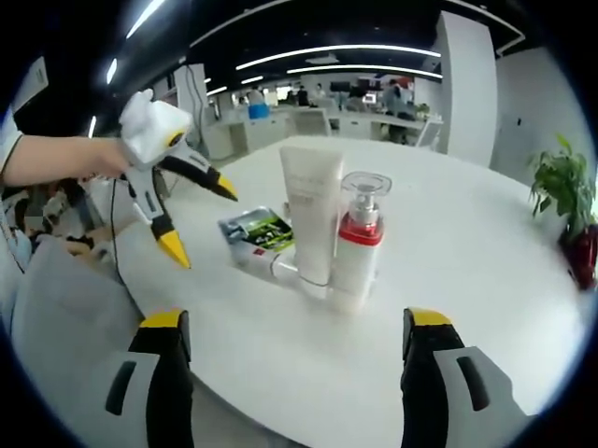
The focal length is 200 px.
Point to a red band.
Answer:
(362, 238)

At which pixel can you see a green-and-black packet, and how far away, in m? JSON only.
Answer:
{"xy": [258, 227], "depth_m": 0.391}

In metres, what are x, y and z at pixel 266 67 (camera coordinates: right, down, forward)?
(-0.696, -3.781, 3.601)

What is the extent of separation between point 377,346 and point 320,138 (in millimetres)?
1100

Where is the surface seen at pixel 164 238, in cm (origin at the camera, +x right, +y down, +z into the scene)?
(-14.1, 1.4, 18.0)

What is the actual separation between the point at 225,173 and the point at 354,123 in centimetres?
196.3

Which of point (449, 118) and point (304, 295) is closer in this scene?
point (304, 295)

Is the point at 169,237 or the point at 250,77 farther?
the point at 250,77

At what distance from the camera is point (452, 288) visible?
0.721 feet

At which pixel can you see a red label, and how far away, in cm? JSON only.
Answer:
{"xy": [259, 251], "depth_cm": 29.3}

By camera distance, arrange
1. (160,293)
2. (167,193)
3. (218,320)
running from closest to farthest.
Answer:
(218,320)
(160,293)
(167,193)

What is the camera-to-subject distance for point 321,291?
239 mm

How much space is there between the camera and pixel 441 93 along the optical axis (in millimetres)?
2839

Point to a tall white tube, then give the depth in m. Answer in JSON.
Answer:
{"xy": [311, 210], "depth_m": 0.177}

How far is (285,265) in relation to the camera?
27.5cm

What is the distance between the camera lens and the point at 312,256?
207 millimetres

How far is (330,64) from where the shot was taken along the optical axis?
338.4cm

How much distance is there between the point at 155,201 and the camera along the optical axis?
0.18 meters

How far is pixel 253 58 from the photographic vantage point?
11.037 feet

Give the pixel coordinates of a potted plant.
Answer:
[568, 191]

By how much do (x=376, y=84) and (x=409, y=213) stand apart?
14.894ft

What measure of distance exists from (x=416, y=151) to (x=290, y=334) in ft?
3.32
